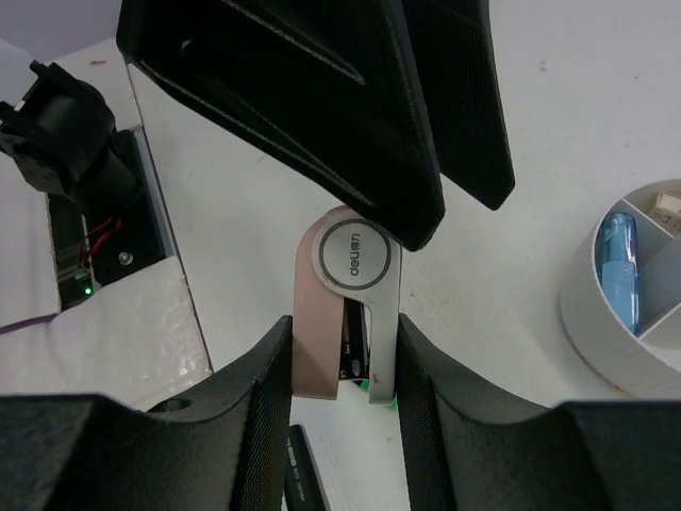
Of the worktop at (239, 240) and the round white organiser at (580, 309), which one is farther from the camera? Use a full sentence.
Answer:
Of the pair the round white organiser at (580, 309) and the worktop at (239, 240), the one farther out is the worktop.
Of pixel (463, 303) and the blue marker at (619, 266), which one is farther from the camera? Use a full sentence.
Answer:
Of the pair the blue marker at (619, 266) and pixel (463, 303), the one farther out is pixel (463, 303).
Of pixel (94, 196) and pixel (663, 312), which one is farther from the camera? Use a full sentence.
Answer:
Of the pair pixel (663, 312) and pixel (94, 196), the one farther out is pixel (94, 196).
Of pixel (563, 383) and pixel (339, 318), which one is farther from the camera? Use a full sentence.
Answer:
Of the pair pixel (339, 318) and pixel (563, 383), the one farther out is pixel (563, 383).
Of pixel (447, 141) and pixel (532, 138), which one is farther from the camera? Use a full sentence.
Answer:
Of the pair pixel (532, 138) and pixel (447, 141), the one farther out is pixel (532, 138).
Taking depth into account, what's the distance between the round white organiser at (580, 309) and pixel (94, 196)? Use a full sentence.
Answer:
distance from the round white organiser at (580, 309) to pixel (94, 196) is roughly 0.444 metres
